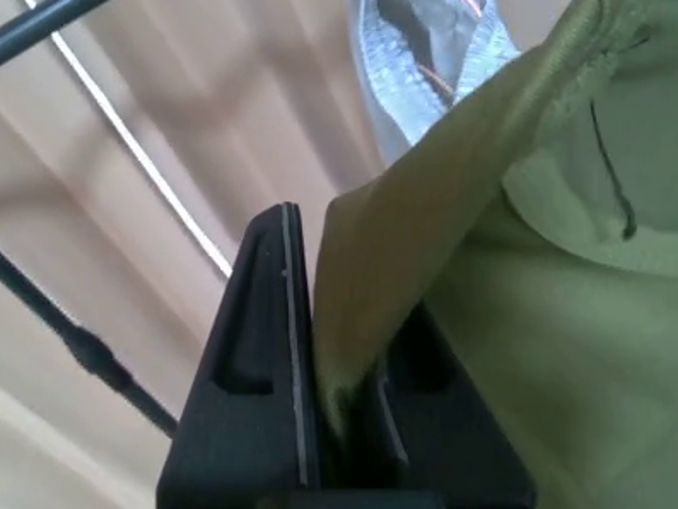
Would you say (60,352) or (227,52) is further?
(60,352)

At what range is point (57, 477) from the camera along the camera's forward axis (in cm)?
101.2

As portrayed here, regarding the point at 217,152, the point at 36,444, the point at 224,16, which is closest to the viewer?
the point at 224,16

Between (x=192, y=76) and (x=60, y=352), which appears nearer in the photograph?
(x=192, y=76)

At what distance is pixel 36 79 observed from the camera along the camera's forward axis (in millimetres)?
589

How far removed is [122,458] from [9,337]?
38.5cm

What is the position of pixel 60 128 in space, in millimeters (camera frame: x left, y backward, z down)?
(336, -641, -154)

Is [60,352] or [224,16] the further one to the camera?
[60,352]

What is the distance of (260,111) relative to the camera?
28.63 inches

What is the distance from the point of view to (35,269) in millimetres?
706

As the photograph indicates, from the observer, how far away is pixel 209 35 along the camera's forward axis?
0.646 metres

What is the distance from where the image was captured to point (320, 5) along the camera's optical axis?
69.0 cm

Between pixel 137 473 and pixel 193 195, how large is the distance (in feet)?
2.220

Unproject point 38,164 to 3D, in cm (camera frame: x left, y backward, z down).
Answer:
(39.0, -68.4, -11.8)

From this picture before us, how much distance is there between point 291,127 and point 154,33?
0.207 metres

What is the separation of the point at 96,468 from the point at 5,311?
1.399 ft

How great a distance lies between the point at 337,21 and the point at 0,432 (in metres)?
0.862

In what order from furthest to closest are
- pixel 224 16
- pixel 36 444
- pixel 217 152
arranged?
pixel 36 444 > pixel 217 152 > pixel 224 16

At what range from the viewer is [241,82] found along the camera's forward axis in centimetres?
69.6

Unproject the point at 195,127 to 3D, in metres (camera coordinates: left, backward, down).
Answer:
(0.188, -0.720, -0.169)

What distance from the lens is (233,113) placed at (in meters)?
0.735

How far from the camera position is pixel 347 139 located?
0.809 m

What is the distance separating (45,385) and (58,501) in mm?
341
